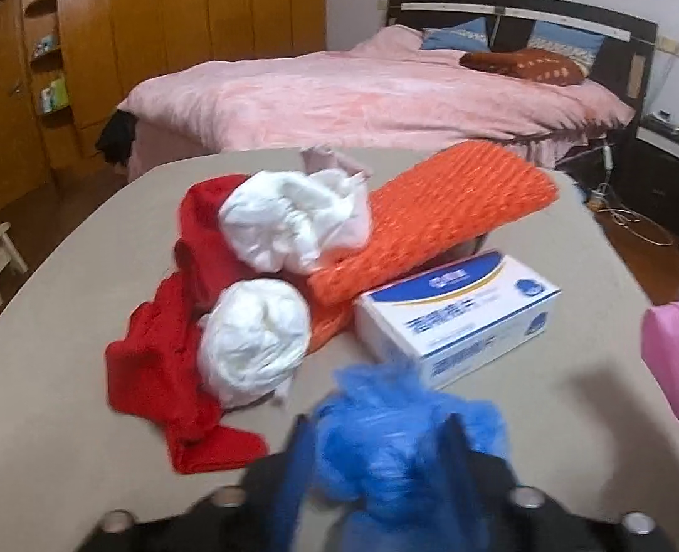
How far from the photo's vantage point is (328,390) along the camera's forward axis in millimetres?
184

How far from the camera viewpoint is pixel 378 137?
0.678 meters

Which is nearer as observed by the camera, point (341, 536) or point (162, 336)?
point (341, 536)

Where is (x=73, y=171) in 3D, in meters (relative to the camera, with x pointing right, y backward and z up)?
(-2.141, -2.478, 0.915)

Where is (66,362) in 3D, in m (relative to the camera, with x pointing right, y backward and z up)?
(-0.190, -0.213, -0.050)

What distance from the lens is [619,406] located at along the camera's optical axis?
6.15 inches

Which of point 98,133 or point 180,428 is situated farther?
point 98,133

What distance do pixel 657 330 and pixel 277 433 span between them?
18.0 centimetres

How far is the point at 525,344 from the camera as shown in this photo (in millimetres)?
199

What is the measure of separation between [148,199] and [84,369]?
0.892 feet

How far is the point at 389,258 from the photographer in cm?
19.4

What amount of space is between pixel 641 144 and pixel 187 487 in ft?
6.690

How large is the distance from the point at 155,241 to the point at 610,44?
7.567 feet

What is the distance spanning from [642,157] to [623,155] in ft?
0.332

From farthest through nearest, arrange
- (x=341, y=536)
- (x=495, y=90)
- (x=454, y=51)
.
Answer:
(x=454, y=51)
(x=495, y=90)
(x=341, y=536)

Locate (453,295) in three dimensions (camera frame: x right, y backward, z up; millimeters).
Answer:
(58, -191, -9)

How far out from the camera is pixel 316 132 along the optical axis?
2.095 ft

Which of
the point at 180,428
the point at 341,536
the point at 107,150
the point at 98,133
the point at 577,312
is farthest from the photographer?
the point at 98,133

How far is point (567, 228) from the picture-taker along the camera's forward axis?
0.311 metres

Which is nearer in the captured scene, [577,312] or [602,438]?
[602,438]

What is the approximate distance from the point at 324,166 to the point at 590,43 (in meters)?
2.198

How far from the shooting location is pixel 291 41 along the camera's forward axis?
311.0 centimetres

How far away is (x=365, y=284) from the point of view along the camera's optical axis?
193mm
